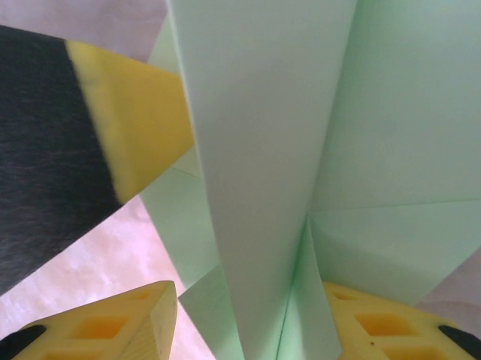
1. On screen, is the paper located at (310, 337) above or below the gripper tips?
below
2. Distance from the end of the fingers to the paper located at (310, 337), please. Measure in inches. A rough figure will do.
1
